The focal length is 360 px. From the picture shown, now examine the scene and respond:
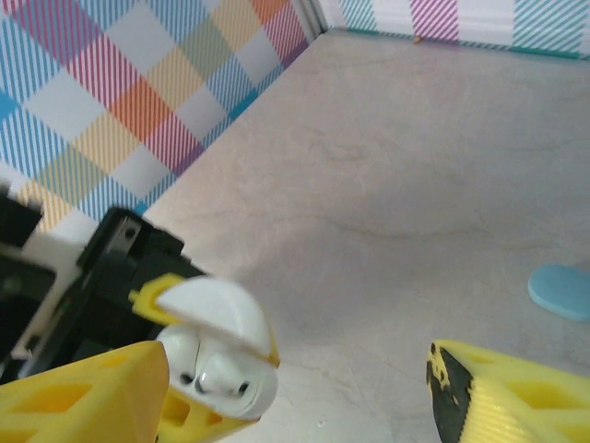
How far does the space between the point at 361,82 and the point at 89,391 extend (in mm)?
655

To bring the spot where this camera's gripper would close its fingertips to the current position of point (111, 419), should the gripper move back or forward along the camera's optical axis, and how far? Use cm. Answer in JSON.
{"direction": "back", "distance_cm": 2.6}

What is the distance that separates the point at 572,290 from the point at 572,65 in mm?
329

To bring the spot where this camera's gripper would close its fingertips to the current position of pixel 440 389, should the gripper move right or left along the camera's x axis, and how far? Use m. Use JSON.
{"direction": "right", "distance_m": 0.034}

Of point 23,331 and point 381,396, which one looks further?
point 381,396

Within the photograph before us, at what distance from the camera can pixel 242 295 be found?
0.400ft

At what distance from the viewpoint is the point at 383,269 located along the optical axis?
0.429 metres

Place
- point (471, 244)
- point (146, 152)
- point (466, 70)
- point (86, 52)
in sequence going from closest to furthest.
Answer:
point (471, 244) < point (466, 70) < point (86, 52) < point (146, 152)

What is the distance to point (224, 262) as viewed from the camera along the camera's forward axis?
0.544 m

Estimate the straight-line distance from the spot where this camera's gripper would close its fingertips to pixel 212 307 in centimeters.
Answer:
3.8

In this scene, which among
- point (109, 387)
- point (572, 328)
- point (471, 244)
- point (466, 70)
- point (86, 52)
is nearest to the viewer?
point (109, 387)

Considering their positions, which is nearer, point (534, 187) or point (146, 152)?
point (534, 187)

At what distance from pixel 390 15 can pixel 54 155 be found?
0.651 metres

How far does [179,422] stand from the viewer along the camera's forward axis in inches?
5.31

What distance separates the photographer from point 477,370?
7.1 centimetres

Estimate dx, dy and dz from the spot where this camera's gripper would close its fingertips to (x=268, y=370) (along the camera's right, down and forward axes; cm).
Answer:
(-0.9, 1.5, 3.0)

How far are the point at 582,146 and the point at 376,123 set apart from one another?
10.31 inches

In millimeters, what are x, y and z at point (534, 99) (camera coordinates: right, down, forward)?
(317, -161, 467)

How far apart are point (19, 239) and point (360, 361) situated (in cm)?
34.0

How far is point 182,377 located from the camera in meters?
0.127

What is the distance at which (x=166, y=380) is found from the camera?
0.307 feet

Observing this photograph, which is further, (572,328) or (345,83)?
(345,83)

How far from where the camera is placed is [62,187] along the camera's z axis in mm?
649

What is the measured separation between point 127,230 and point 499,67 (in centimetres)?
56.4

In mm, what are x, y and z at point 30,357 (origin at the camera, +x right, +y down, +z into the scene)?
(-106, 55, 147)

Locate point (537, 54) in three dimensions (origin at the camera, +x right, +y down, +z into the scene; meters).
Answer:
(0.361, -0.245, 0.523)

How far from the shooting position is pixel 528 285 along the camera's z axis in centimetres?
34.0
